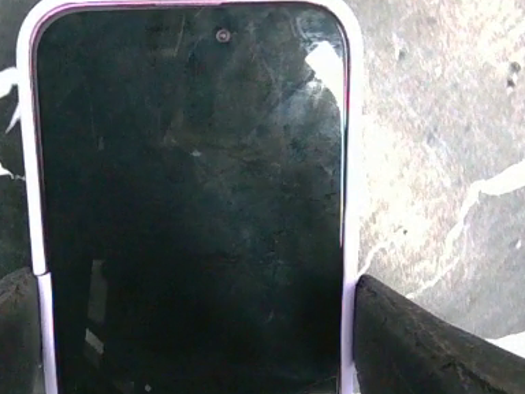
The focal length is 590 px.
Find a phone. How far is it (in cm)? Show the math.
Position in the image: (189, 99)
Endpoints: (33, 262), (357, 262)
Apparent size = 357 - 33 = 324 px
True size ≈ 6.9 cm
Distance from the camera = focal length × true size / apparent size = 590 × 6.9 / 324 = 12.6 cm
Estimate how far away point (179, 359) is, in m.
0.129
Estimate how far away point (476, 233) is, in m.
0.153
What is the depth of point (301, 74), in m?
0.118
